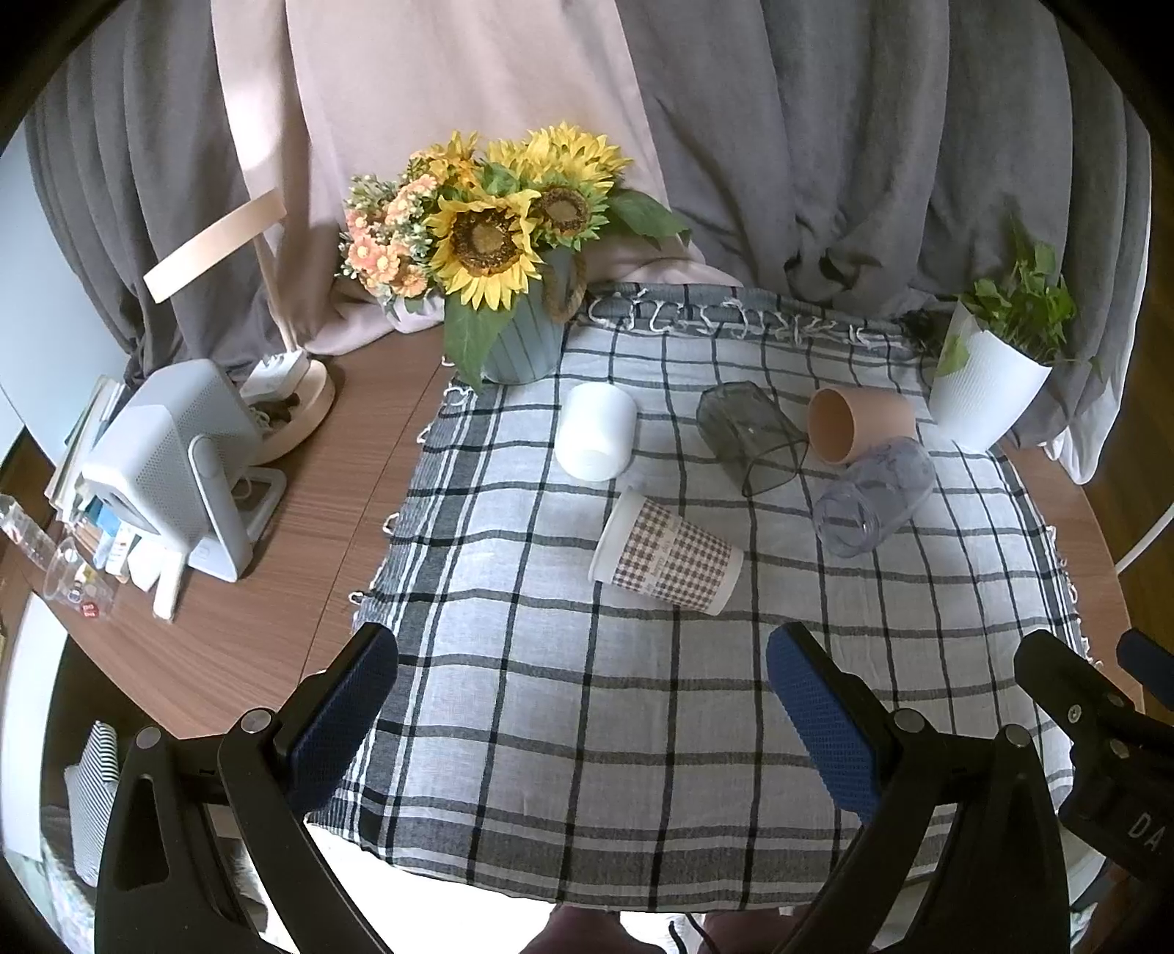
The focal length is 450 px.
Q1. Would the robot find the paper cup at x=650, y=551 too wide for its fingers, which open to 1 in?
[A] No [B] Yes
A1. B

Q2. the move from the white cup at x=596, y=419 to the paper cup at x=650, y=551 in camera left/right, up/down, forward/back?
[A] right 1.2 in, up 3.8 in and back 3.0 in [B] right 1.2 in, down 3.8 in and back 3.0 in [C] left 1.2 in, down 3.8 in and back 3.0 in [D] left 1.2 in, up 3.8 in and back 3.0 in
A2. B

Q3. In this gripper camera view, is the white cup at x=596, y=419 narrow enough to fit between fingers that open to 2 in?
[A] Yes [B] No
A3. B

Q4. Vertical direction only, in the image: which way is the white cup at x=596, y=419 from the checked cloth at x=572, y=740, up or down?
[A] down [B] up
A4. B

